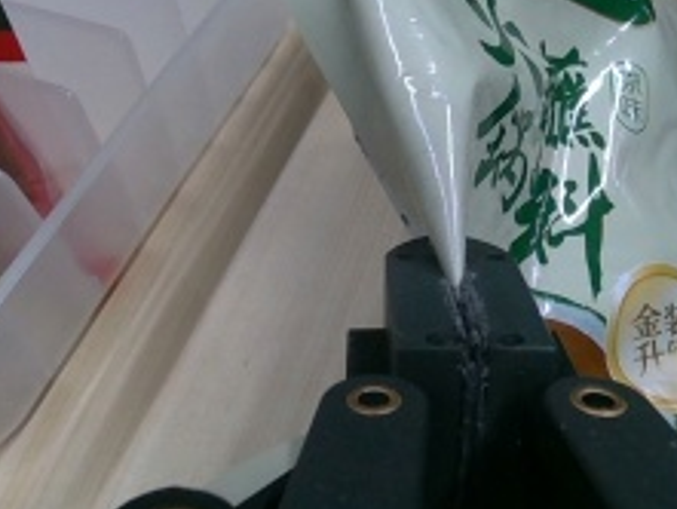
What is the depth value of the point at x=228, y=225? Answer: About 225mm.
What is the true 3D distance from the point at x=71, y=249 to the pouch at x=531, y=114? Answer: About 119mm.
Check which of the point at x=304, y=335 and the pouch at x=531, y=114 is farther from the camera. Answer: The point at x=304, y=335.
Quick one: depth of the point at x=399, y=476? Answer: About 60mm.
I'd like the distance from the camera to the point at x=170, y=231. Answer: About 225mm.
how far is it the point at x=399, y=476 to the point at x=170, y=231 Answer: About 177mm.
